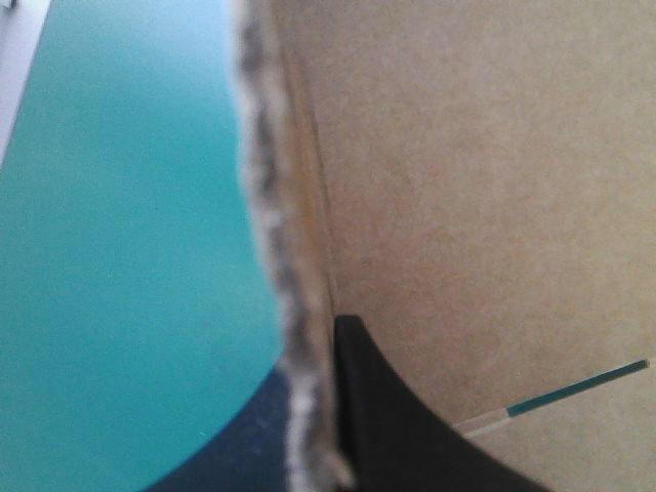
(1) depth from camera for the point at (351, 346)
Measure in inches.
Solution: 3.9 inches.
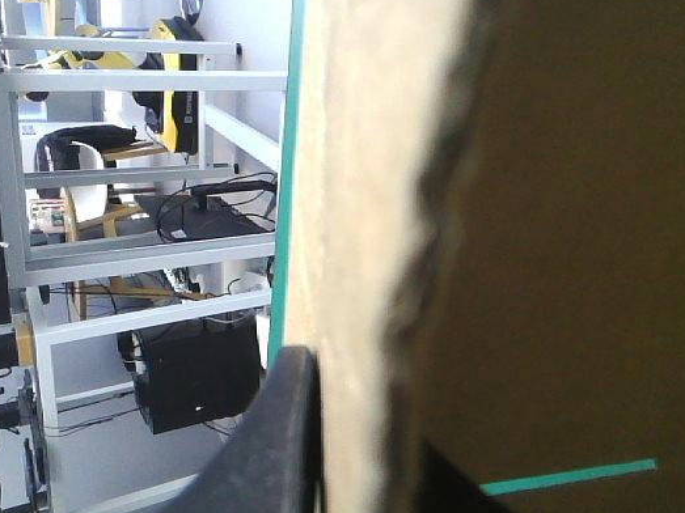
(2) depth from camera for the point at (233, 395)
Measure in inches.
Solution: 101.6 inches.
